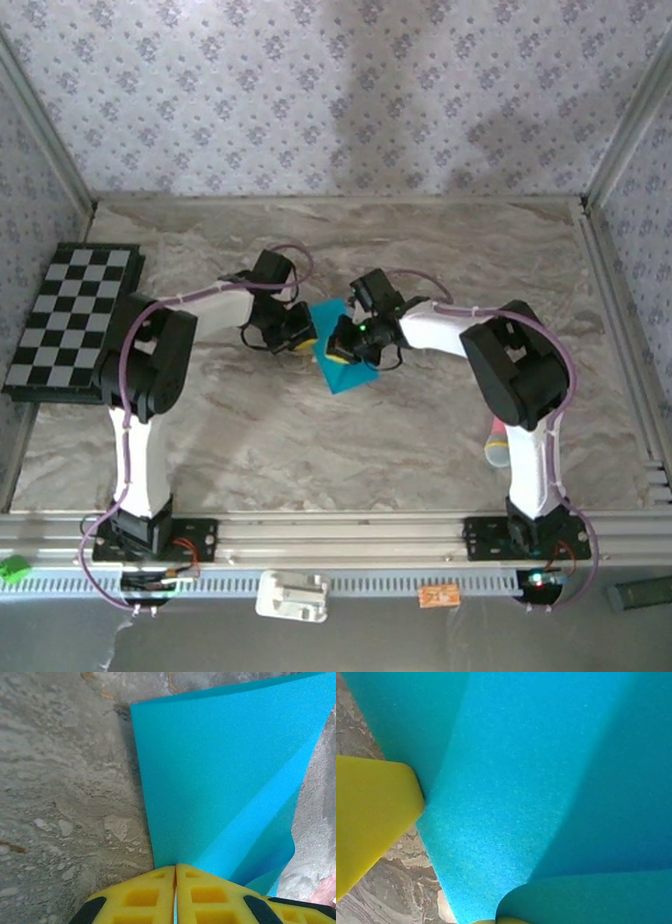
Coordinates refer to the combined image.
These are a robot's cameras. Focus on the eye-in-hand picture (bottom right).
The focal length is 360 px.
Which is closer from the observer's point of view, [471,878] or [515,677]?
[515,677]

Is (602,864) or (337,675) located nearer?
(602,864)

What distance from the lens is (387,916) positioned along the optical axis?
14.7 centimetres

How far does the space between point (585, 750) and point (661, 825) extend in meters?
0.019

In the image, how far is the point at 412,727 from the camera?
99 millimetres

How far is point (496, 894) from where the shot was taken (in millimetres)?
98

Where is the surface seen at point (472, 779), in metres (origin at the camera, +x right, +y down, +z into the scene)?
(-0.008, -0.005, 0.091)

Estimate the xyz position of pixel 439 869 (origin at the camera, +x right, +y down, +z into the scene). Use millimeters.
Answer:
(-20, 22, 113)

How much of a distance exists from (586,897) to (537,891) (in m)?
0.013

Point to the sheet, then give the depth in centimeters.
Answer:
(564, 725), 7.1 centimeters

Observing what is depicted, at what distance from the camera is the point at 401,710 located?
100 mm

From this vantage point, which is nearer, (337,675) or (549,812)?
(549,812)

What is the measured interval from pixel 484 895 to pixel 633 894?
0.043 metres

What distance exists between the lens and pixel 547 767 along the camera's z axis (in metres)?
0.077

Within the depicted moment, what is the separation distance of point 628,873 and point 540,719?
3.5cm

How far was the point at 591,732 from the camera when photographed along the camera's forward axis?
0.068m

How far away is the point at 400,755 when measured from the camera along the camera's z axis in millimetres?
107

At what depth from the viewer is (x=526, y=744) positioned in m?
0.078
